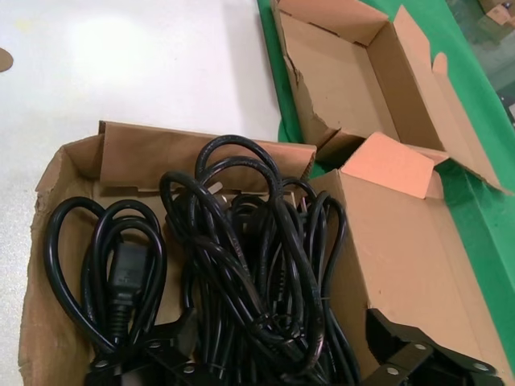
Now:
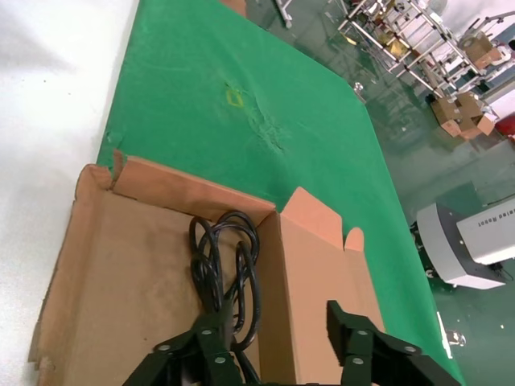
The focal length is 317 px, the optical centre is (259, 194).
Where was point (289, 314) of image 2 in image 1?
[415, 83]
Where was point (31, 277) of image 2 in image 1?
[252, 54]
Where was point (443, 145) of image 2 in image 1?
[490, 36]
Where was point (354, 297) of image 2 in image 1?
[446, 103]
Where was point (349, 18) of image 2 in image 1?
out of view
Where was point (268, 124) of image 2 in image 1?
out of view
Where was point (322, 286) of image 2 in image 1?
[427, 83]
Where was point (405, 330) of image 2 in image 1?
[488, 131]
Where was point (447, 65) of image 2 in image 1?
out of view
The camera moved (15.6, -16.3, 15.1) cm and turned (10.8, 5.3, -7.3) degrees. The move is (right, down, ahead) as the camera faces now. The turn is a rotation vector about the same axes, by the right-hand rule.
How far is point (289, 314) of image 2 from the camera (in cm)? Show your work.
Same point in image 1: (415, 83)
Lens distortion: small
With the camera's turn undone = (415, 83) rotated by (-10.8, -5.3, 7.3) degrees = (383, 167)
Parallax in y = 167 - 314 = -147 px
Pixels from centre = 167 - 194 = -27 px
Depth = (focal length * move down - pixels from centre * move ahead) / parallax = (317 * (-16.3) - (-27) * 15.1) / (-147) = (-5167.1 - (-407.7)) / (-147) = -4759.4 / (-147) = 32.4 cm
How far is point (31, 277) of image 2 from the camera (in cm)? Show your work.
Same point in image 1: (252, 54)
Lens distortion: small
With the camera's turn undone = (252, 54) rotated by (-10.8, -5.3, 7.3) degrees = (237, 119)
Parallax in x = 237 - 31 = 206 px
Pixels from centre = 237 - 259 = -22 px
Depth = (focal length * move right - pixels from centre * move ahead) / parallax = (317 * 15.6 - (-22) * 15.1) / 206 = (4945.2 - (-332.2)) / 206 = 5277.4 / 206 = 25.6 cm
